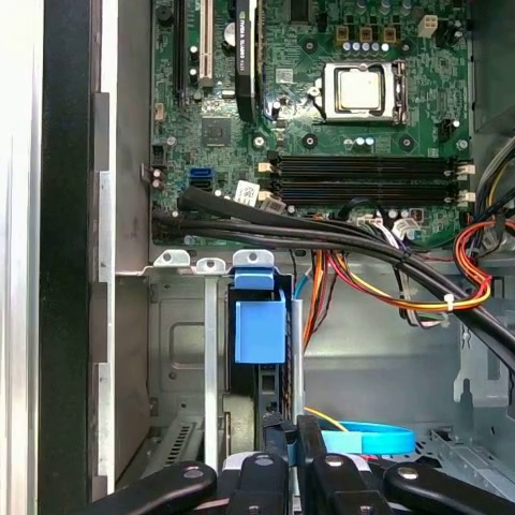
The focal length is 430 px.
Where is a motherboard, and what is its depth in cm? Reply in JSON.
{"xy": [298, 107], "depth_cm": 32.6}
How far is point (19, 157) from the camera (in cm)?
33.4
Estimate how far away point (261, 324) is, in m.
0.179
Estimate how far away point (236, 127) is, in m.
0.324
